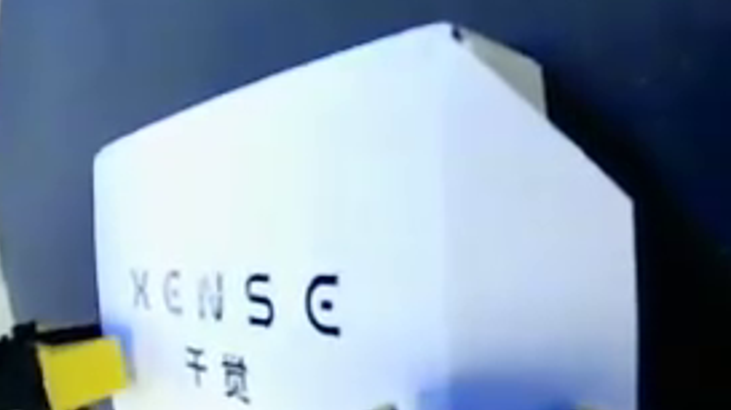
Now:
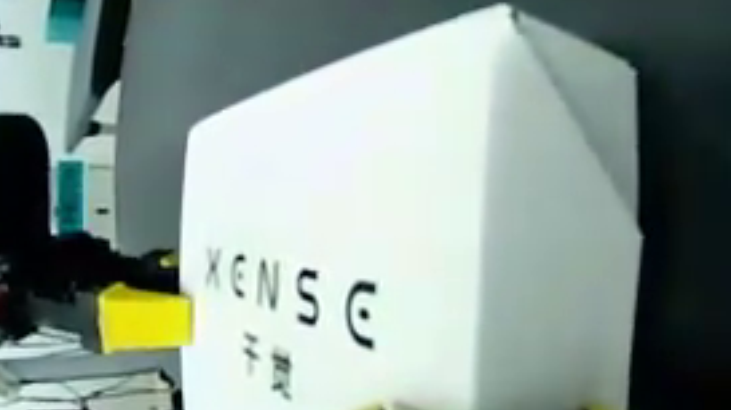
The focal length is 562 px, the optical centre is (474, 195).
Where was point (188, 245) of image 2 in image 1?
[107, 272]
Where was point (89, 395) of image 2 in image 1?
out of view
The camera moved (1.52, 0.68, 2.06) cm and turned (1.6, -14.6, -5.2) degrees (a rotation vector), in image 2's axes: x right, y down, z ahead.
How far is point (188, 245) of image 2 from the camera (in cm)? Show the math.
Same point in image 1: (107, 272)
Lens distortion: too large to triangulate
Depth ~ 21.2 cm
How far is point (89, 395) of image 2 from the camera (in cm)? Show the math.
Same point in image 1: out of view, so can't triangulate
Depth ~ 155.1 cm
